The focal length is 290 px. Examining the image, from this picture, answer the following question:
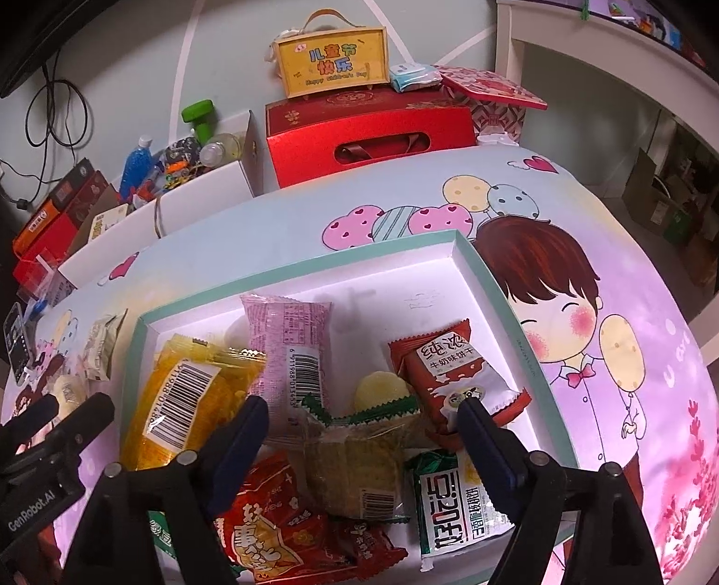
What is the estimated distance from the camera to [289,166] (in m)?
0.378

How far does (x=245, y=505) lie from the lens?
0.102 metres

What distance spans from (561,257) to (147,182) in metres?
0.692

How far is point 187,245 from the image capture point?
301 millimetres

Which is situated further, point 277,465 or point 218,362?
point 218,362

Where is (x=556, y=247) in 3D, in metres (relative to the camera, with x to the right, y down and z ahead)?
(0.182, -0.047, 0.219)

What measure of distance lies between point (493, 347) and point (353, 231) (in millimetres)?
162

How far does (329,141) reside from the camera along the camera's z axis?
14.76 inches

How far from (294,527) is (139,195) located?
2.037 feet

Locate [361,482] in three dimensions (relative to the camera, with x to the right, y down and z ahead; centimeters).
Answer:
(0.1, 9.0, 11.6)

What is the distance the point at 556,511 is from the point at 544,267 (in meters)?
0.215

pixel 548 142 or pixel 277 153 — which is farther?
pixel 548 142

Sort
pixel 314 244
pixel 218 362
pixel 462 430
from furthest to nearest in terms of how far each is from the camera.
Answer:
pixel 314 244 > pixel 218 362 > pixel 462 430

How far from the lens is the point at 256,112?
0.520 meters

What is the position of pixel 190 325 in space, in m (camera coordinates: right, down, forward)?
(-0.151, 0.026, 0.223)

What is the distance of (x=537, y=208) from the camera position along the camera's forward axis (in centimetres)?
25.1

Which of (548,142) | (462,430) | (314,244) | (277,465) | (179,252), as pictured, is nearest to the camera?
(462,430)

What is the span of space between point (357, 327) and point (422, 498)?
0.408 ft

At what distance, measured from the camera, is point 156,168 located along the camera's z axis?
474mm

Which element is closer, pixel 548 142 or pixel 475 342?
pixel 475 342

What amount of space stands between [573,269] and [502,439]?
20.6 centimetres

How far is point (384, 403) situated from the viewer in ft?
0.441

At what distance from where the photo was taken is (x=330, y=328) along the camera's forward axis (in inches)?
8.10
